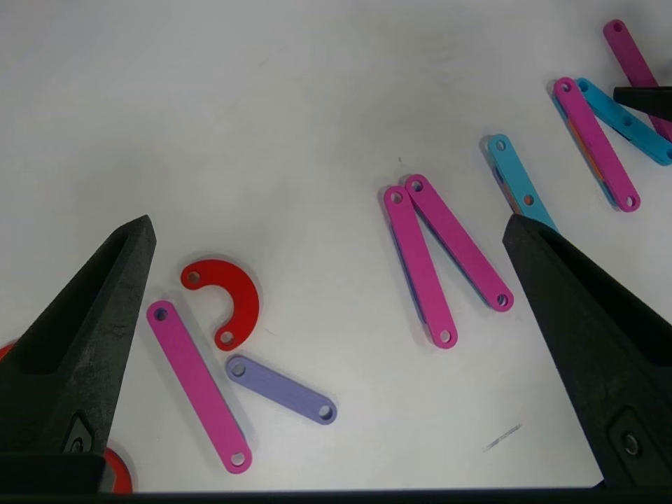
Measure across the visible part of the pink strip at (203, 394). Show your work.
Real size: about 13.1 cm
Edges: (154, 302), (244, 470)
Size in pixels = sqrt((244 - 154)^2 + (470 - 302)^2) = 191 px
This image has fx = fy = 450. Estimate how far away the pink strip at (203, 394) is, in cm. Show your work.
Distance = focal length * real size / size in pixels = 450 * 13.1 / 191 = 30.9 cm
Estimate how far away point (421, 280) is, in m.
0.345
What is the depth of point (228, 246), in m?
0.337
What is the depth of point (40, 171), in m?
0.326
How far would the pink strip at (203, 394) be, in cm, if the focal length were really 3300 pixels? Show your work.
Distance = focal length * real size / size in pixels = 3300 * 13.1 / 191 = 226.3 cm
